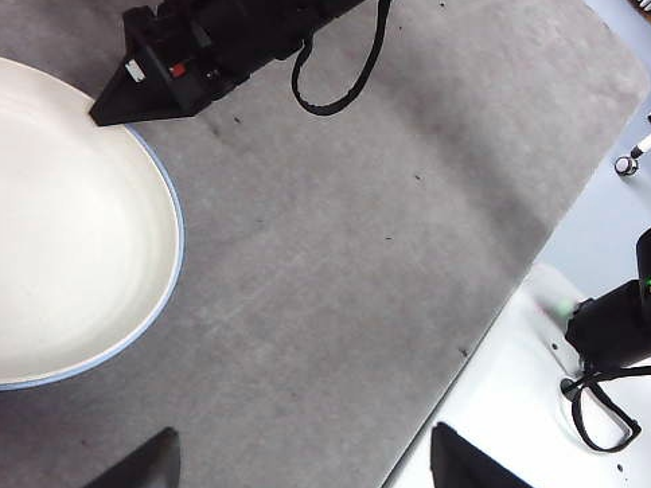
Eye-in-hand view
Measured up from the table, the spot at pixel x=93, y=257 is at 2.2cm.
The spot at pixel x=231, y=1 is 12.3cm above the table.
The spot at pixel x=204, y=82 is 7.8cm above the table.
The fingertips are 23.2cm off the table.
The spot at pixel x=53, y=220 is 2.2cm above the table.
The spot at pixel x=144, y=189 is 3.4cm above the table.
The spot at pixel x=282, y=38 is 12.0cm above the table.
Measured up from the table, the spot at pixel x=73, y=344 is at 2.9cm.
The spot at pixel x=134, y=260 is 2.7cm above the table.
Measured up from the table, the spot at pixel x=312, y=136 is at 0.0cm.
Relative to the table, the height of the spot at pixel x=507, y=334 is 0.0cm.
